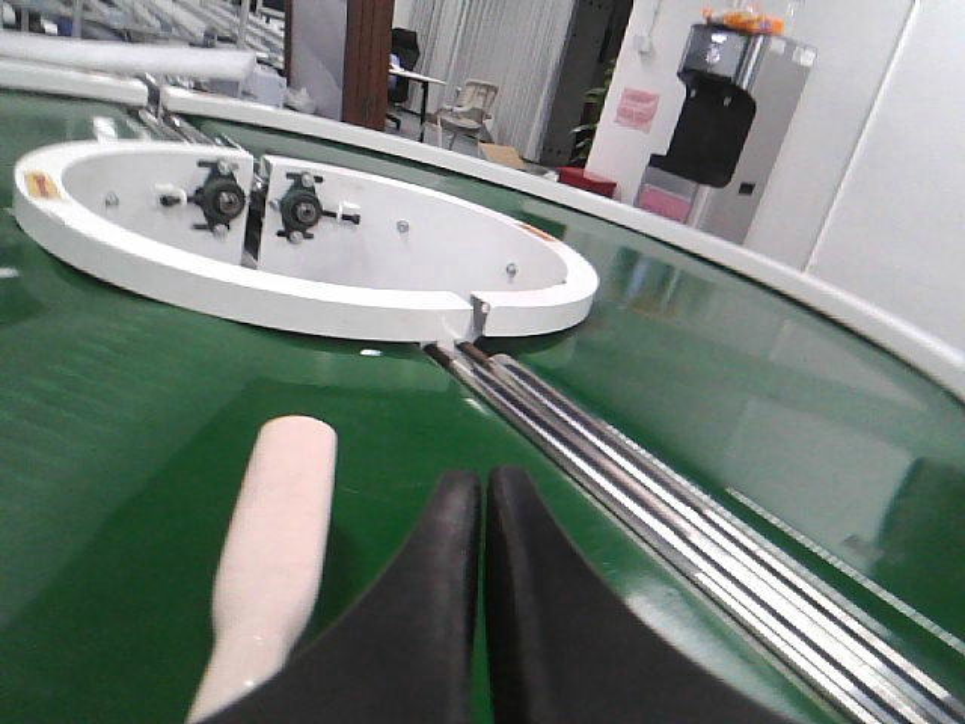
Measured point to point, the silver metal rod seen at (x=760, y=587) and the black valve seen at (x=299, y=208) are 0.848 m apart.
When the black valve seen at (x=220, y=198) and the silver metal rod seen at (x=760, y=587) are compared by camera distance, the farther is the black valve.
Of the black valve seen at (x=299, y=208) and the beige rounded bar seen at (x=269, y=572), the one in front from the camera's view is the beige rounded bar.
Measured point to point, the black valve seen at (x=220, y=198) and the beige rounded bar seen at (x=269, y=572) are 0.835 m apart.
